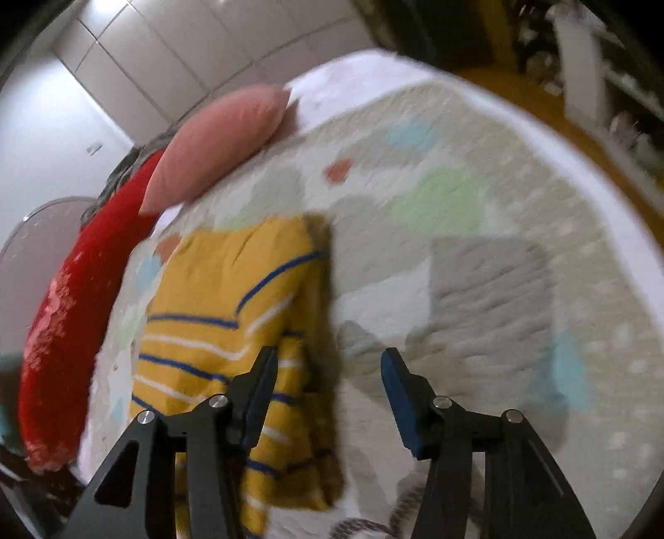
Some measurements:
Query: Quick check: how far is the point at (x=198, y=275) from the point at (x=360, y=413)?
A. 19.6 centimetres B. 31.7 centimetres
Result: A
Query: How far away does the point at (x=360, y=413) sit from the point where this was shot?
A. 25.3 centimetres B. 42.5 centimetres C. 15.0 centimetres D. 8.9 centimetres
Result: C
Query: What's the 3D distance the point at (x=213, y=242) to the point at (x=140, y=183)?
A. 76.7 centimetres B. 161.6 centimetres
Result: A
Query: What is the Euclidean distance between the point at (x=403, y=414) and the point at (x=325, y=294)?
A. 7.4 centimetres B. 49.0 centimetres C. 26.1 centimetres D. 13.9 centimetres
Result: D
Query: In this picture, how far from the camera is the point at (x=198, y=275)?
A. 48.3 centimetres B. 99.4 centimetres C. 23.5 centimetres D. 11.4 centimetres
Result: C
